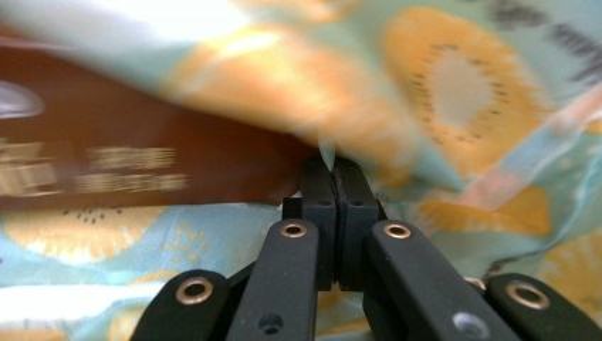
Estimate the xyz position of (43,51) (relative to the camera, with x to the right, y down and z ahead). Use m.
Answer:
(-0.075, -0.035, 0.090)

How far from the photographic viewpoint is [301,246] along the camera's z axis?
0.065m

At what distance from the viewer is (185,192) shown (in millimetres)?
119

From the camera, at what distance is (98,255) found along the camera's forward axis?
111 millimetres

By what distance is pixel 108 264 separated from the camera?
0.359 feet

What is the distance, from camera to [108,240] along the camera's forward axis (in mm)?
114

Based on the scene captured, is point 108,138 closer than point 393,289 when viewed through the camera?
No

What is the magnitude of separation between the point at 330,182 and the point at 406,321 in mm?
45

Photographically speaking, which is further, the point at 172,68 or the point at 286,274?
the point at 172,68

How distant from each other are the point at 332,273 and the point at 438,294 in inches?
1.36

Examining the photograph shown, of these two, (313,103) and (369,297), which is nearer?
(369,297)

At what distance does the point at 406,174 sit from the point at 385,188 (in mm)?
10

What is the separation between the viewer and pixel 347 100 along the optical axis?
0.320 ft

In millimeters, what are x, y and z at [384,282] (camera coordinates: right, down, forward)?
(17, 23, 63)

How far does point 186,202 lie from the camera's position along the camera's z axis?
12.5 centimetres

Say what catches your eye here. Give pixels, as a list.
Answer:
- cloth (455, 85)
- carton (142, 155)

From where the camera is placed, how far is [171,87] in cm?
10.0
